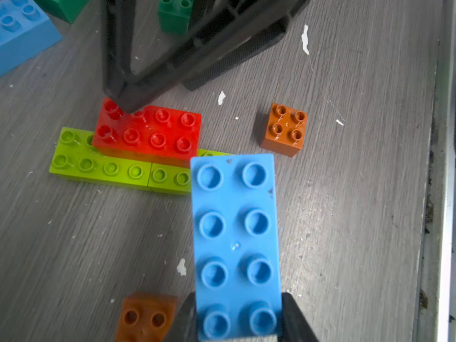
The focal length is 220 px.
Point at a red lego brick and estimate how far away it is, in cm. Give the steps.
Pixel: (155, 134)
Endpoints: (97, 125), (198, 142)
Apparent size = √((198 - 97)² + (142 - 125)²) = 102 px
Actual size ≈ 6.3 cm
Depth = focal length × actual size / apparent size = 220 × 6.3 / 102 = 13.6 cm
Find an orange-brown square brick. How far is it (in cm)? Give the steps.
Pixel: (283, 140)
Endpoints: (267, 125), (304, 136)
Apparent size = √((304 - 267)² + (136 - 125)²) = 39 px
Actual size ≈ 3.1 cm
Depth = focal length × actual size / apparent size = 220 × 3.1 / 39 = 17.5 cm
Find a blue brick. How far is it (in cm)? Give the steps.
Pixel: (233, 194)
Endpoints: (194, 249), (278, 244)
Apparent size = √((278 - 194)² + (249 - 244)²) = 84 px
Actual size ≈ 3.0 cm
Depth = focal length × actual size / apparent size = 220 × 3.0 / 84 = 7.9 cm
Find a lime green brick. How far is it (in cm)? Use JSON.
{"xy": [78, 163], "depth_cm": 14.5}
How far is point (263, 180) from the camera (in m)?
0.078
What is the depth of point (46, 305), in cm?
14.3
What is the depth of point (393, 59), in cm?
24.3
